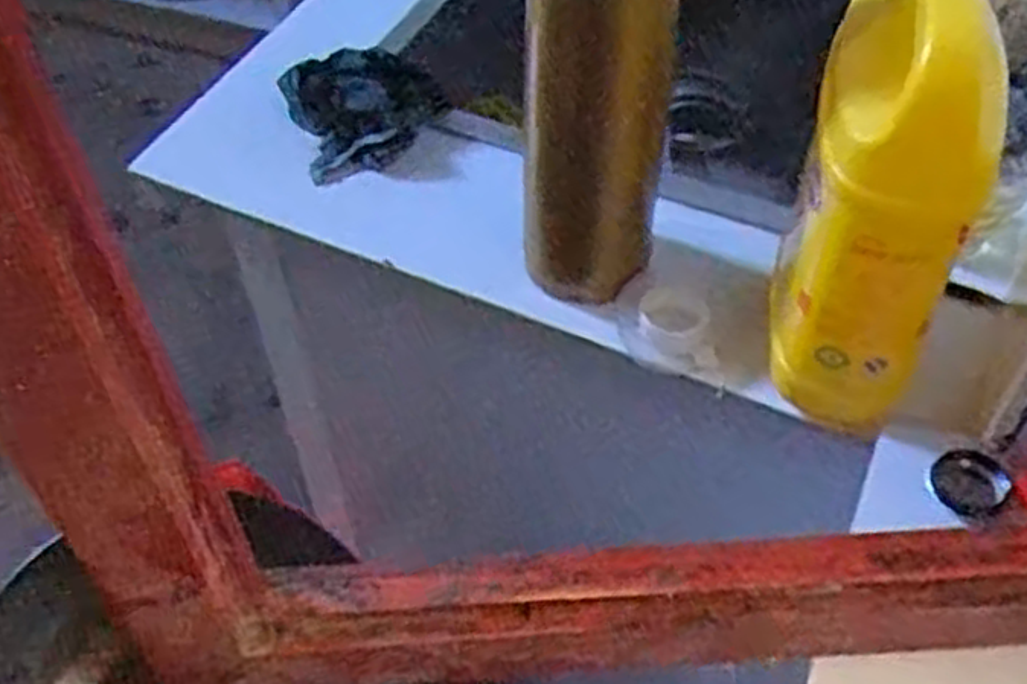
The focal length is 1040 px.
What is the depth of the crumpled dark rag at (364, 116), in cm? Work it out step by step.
Endpoints: (293, 123), (431, 73)
Real size ~ 10.9 cm
Size in pixels = sqrt((431 - 293)**2 + (123 - 73)**2) = 147 px
Distance = focal length * real size / size in pixels = 1040 * 10.9 / 147 = 77.1 cm
